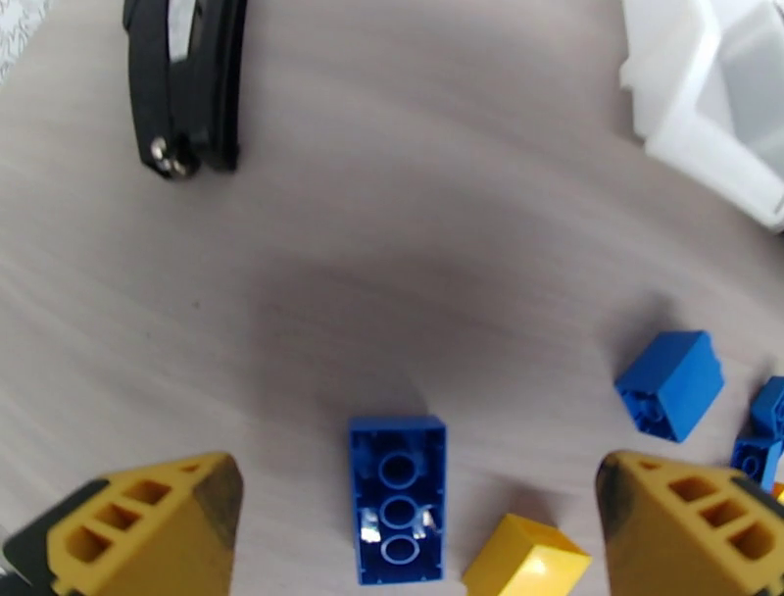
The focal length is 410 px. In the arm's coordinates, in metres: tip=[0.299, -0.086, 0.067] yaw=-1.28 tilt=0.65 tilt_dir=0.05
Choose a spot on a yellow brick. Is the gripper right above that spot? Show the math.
Yellow brick: at (527, 561)
Going straight down, the gripper lands at: (395, 446)
Offset right in the picture ≈ 0.044 m
Offset up in the picture ≈ -0.045 m
Picture right, in the arm's axes = (cos(yaw), sin(yaw)) = (cos(-1.28), sin(-1.28)) = (0.287, -0.958)
Picture up, in the arm's axes = (-sin(yaw), cos(yaw)) = (0.958, 0.287)
Move = offset right * picture right + offset up * picture up = 0.044 * (0.287, -0.958) + (-0.045) * (0.958, 0.287) = (-0.030, -0.055) m
Goal = tip + move = (0.299, -0.086) + (-0.030, -0.055) = (0.269, -0.141) m
Length of the move = sqrt((-0.030)^2 + (-0.055)^2) = 0.063 m
Lined up (within 0.02 m)? 0.063 >= 0.02, so no
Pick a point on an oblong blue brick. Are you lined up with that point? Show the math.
Oblong blue brick: at (396, 495)
Going straight down, the gripper lands at: (395, 446)
Offset right in the picture ≈ -0.001 m
Offset up in the picture ≈ -0.017 m
Picture right, in the arm's axes = (cos(yaw), sin(yaw)) = (cos(-1.28), sin(-1.28)) = (0.287, -0.958)
Picture up, in the arm's axes = (-sin(yaw), cos(yaw)) = (0.958, 0.287)
Move = offset right * picture right + offset up * picture up = -0.001 * (0.287, -0.958) + (-0.017) * (0.958, 0.287) = (-0.017, -0.004) m
Goal = tip + move = (0.299, -0.086) + (-0.017, -0.004) = (0.282, -0.090) m
Length of the move = sqrt((-0.017)^2 + (-0.004)^2) = 0.017 m
Lined up (within 0.02 m)? 0.017 < 0.02, so yes
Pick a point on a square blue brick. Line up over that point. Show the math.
Square blue brick: at (672, 384)
Going straight down, the gripper lands at: (395, 446)
Offset right in the picture ≈ 0.107 m
Offset up in the picture ≈ 0.015 m
Picture right, in the arm's axes = (cos(yaw), sin(yaw)) = (cos(-1.28), sin(-1.28)) = (0.287, -0.958)
Picture up, in the arm's axes = (-sin(yaw), cos(yaw)) = (0.958, 0.287)
Move = offset right * picture right + offset up * picture up = 0.107 * (0.287, -0.958) + 0.015 * (0.958, 0.287) = (0.045, -0.098) m
Goal = tip + move = (0.299, -0.086) + (0.045, -0.098) = (0.344, -0.184) m
Length of the move = sqrt(0.045^2 + (-0.098)^2) = 0.108 m
Lined up already (within 0.02 m)? 0.108 >= 0.02, so no
